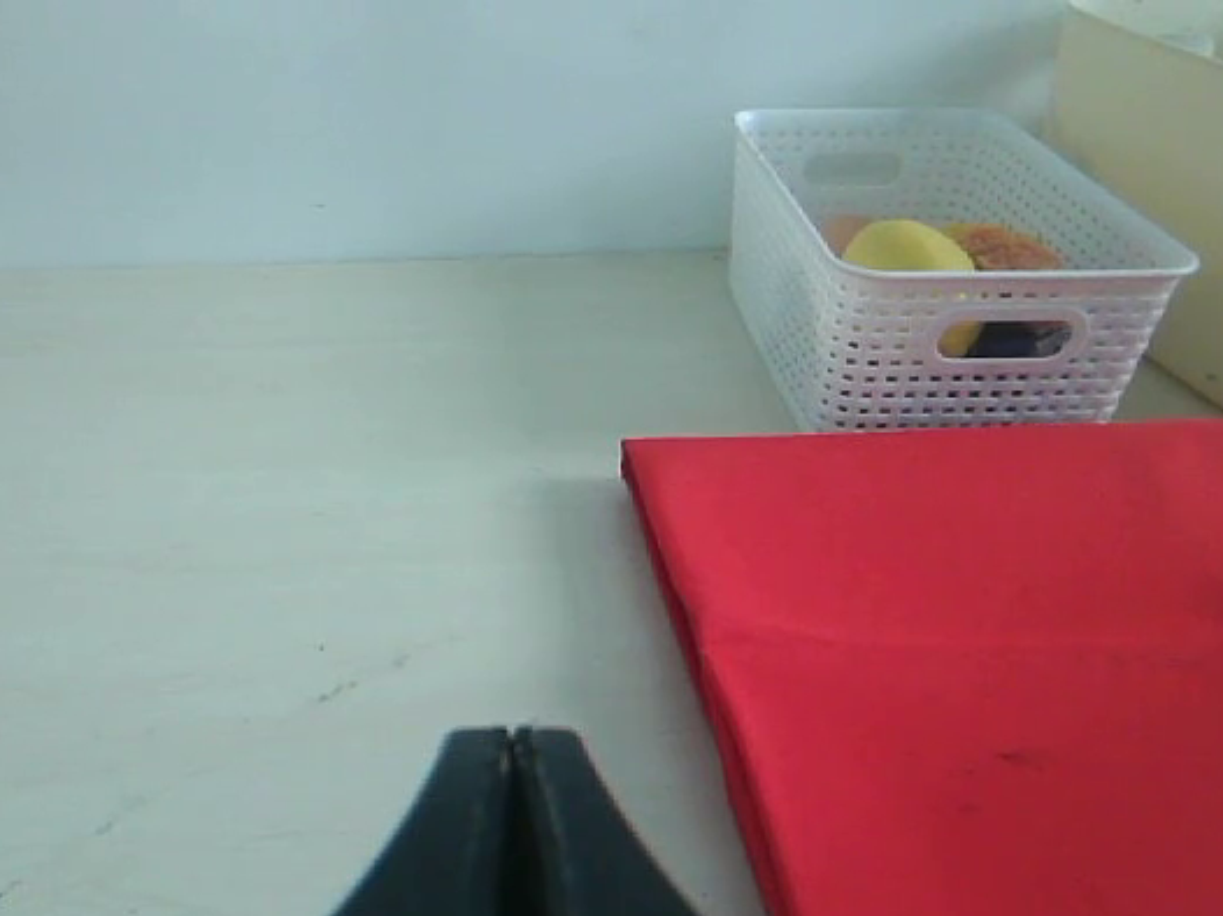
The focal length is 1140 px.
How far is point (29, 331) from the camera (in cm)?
58.8
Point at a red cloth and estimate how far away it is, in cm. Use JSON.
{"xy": [970, 645], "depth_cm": 37.5}
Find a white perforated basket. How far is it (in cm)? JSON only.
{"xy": [847, 335], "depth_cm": 46.2}
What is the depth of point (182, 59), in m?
0.595
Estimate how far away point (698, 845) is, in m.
0.332
